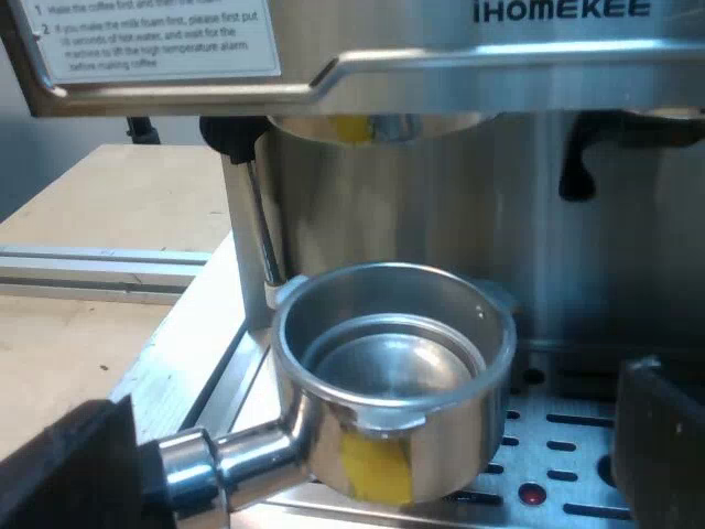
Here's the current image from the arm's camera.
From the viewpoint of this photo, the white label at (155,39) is 180 millimeters away.
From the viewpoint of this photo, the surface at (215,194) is 655 millimeters away.
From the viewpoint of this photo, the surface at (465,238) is 325 millimeters away.
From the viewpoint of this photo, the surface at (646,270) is 315 millimeters away.
